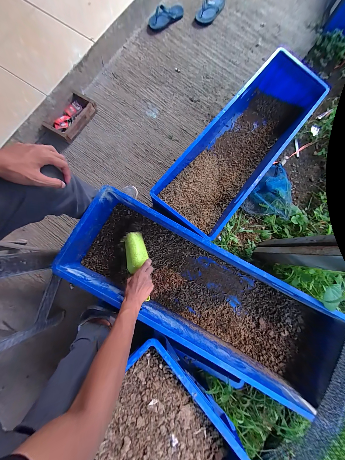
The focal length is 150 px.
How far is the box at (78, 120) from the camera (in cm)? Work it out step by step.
Opposite edges: (88, 97), (56, 134)
Real size ≈ 27.7 cm
Size in the image = √((88 - 56)² + (134 - 97)²) = 49 px
Distance from the camera = focal length · real size / size in the image = 150 · 27.7 / 49 = 84.8 cm
